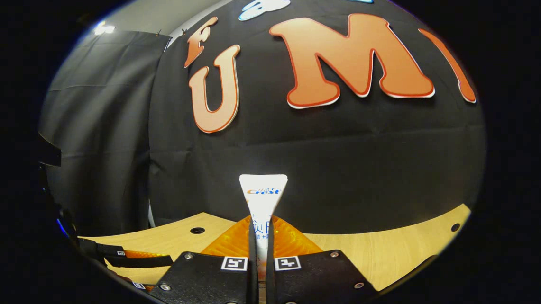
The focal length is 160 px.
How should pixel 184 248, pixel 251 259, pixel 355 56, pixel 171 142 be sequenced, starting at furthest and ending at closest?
pixel 171 142, pixel 184 248, pixel 355 56, pixel 251 259

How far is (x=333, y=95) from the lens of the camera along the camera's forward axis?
0.275 metres

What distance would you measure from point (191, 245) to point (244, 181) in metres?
0.366

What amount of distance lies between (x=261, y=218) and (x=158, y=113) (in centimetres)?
75.7

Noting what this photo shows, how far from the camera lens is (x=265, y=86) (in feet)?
1.156

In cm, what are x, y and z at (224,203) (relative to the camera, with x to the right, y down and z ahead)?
(-16.2, 20.8, 49.2)

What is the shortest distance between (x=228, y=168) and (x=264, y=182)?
0.307 m

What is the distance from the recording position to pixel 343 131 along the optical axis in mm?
281

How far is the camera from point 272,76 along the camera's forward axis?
0.337 meters

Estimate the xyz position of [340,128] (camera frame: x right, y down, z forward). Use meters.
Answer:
(0.143, -0.053, 0.282)

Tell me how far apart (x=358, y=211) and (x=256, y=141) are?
323 mm

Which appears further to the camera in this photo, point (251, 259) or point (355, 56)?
point (355, 56)

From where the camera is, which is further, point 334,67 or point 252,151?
point 252,151

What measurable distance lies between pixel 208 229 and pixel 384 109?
628mm

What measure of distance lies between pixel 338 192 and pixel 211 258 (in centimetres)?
30.7

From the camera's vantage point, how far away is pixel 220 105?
0.442 metres

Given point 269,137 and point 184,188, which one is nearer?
point 269,137

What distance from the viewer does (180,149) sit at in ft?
1.889

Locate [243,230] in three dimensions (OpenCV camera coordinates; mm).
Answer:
(-21, 73, 108)

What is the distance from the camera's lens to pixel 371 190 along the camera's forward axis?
0.867 ft

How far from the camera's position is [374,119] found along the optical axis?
242 millimetres

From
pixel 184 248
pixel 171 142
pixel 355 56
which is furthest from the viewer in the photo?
pixel 171 142

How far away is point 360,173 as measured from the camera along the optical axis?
274 mm
